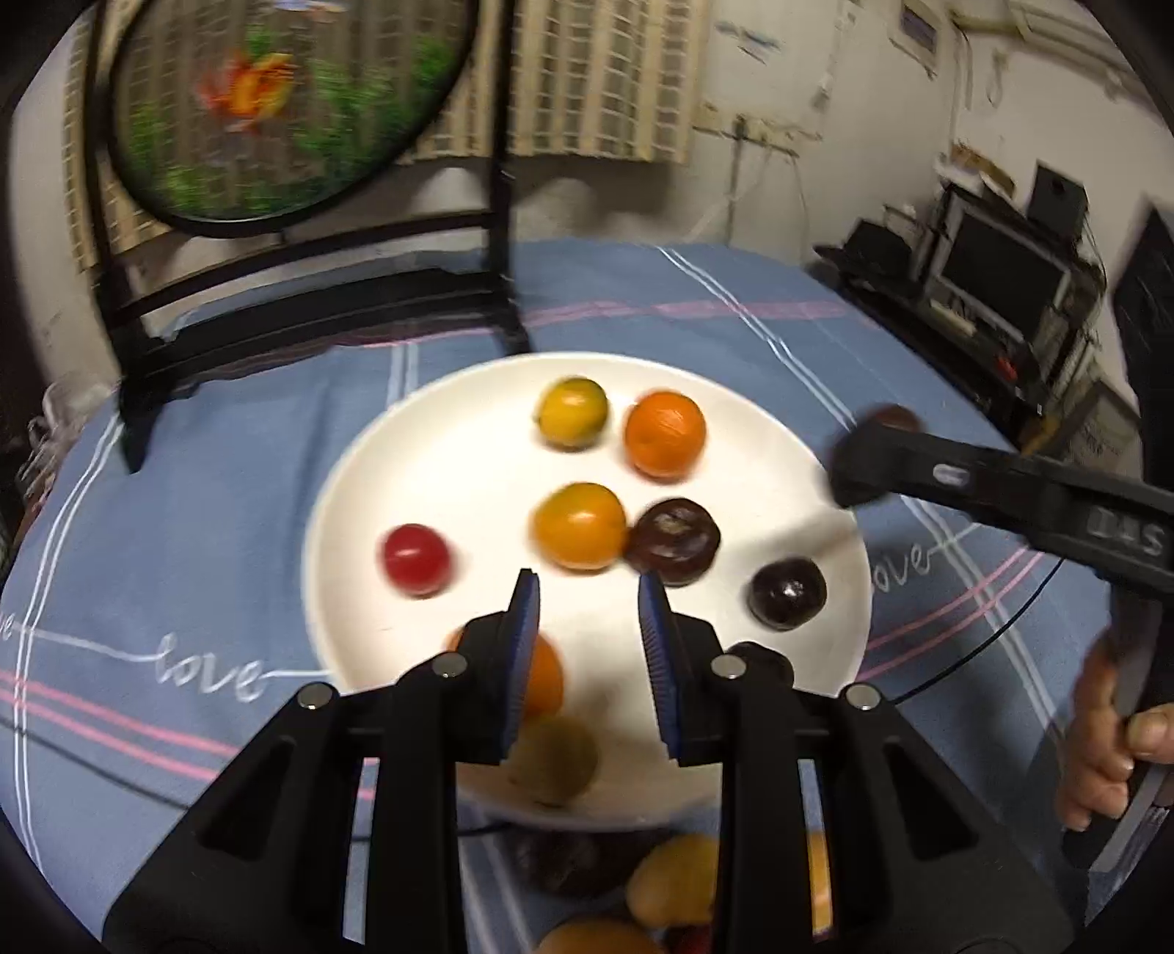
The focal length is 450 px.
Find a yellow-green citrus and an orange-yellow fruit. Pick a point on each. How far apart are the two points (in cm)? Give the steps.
Yellow-green citrus: pixel (571, 420), depth ≈ 23.7 cm
Orange-yellow fruit: pixel (579, 525), depth ≈ 18.3 cm
Difference across the image ≈ 4.8 cm
Depth difference = 23.7 − 18.3 = 5.4 cm
Straight-line distance = √(difference across the image² + depth difference²) = √(4.8² + 5.4²) = 7.2 cm
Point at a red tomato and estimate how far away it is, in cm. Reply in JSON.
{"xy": [416, 560], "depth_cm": 16.8}
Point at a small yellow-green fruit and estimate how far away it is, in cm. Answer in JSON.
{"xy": [552, 758], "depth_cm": 11.7}
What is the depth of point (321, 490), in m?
0.22
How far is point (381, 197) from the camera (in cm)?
75.2
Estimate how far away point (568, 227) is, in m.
0.94
